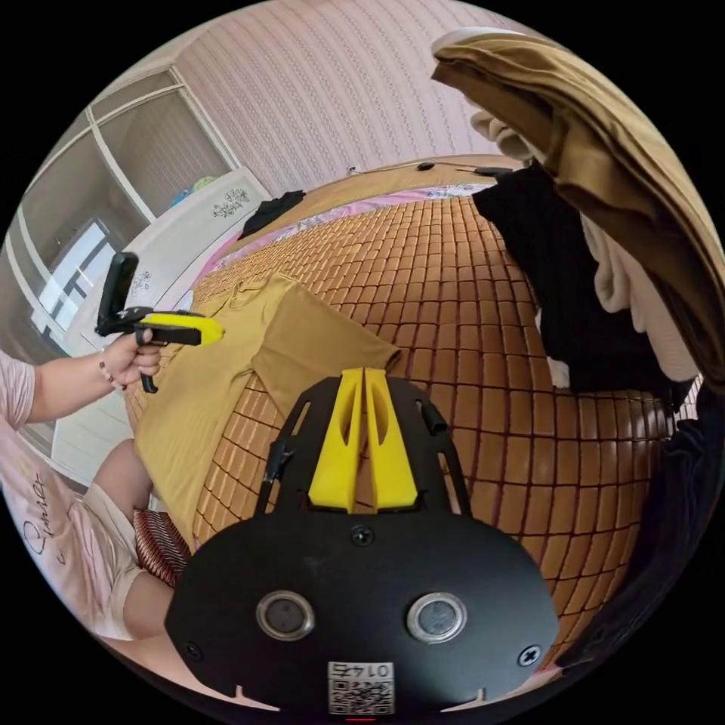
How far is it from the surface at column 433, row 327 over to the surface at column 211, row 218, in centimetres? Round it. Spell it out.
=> One hundred eighty-six centimetres.
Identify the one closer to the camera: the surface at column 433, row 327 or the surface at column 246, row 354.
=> The surface at column 433, row 327.
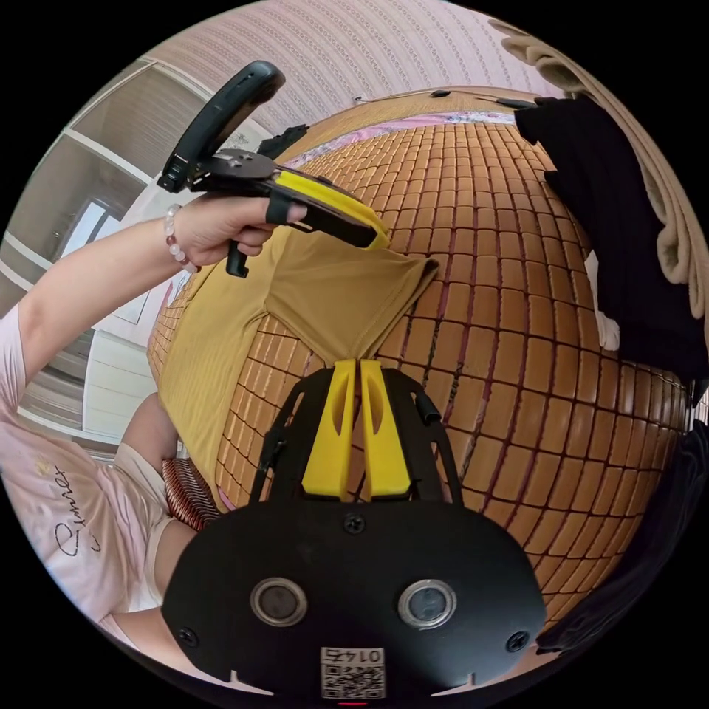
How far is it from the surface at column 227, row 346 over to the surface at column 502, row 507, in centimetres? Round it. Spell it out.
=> Forty-two centimetres.
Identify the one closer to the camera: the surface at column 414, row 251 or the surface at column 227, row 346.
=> The surface at column 414, row 251.
